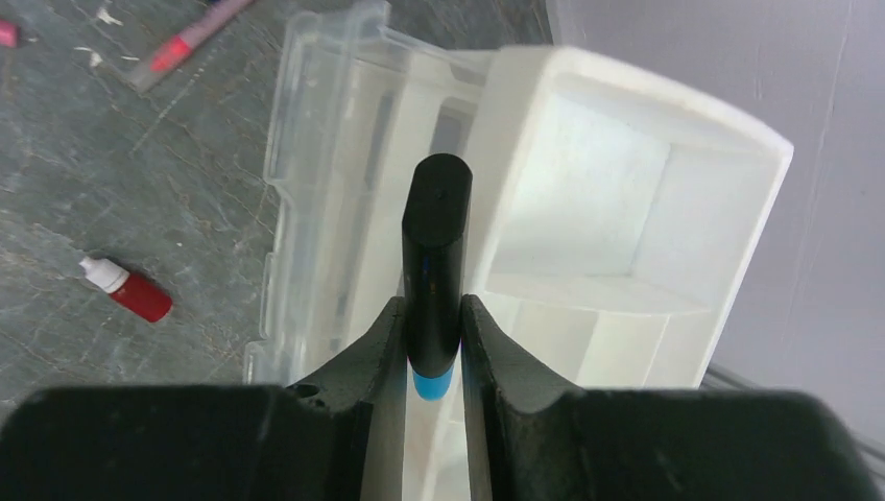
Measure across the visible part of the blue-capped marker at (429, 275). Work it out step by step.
Real size: about 1.4 cm
Opposite edges: (404, 274), (462, 278)
Size in pixels = sqrt((462 - 404)^2 + (278 - 274)^2) = 58 px
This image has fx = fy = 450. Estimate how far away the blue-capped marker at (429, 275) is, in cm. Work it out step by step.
Distance from the camera = focal length * real size / size in pixels = 450 * 1.4 / 58 = 10.9 cm
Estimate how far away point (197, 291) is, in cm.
33.7
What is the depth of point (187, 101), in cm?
29.4
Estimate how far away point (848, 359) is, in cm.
47.0
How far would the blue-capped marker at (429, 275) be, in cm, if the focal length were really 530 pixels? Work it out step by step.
Distance from the camera = focal length * real size / size in pixels = 530 * 1.4 / 58 = 12.8 cm
